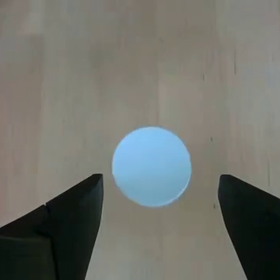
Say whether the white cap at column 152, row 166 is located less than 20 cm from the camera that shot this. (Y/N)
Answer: Y
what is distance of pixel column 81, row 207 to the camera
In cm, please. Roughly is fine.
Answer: 8 cm
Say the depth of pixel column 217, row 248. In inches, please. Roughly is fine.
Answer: 7 in
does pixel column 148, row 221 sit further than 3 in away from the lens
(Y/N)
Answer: Y
